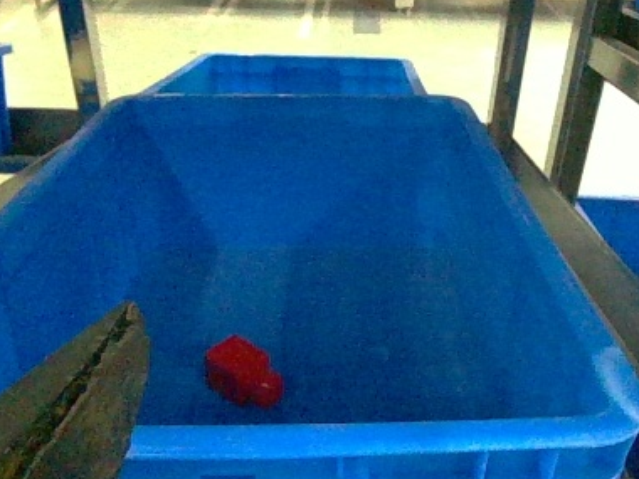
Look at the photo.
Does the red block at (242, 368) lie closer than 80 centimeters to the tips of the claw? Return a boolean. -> True
